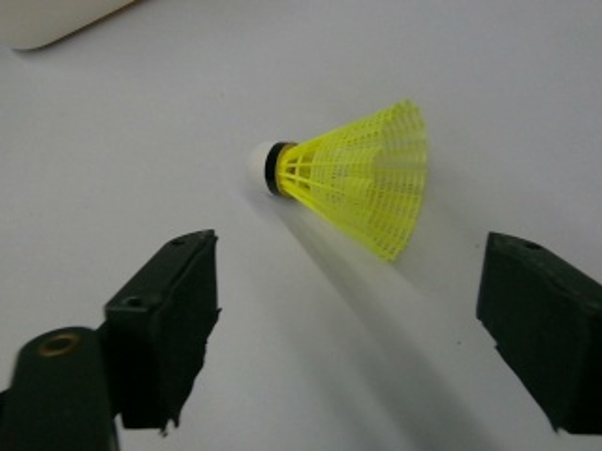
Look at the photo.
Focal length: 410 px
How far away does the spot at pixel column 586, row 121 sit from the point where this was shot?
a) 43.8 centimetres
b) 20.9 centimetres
b
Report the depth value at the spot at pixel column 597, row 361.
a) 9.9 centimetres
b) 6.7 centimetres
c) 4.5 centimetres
b
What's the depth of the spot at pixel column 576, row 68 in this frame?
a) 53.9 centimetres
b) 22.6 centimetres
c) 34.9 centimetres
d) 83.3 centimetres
b
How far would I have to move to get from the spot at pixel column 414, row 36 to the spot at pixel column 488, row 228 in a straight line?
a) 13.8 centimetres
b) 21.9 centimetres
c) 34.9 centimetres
a
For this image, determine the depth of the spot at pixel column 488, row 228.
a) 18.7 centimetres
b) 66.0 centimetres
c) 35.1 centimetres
a
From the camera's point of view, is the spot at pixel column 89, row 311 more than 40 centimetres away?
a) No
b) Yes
a
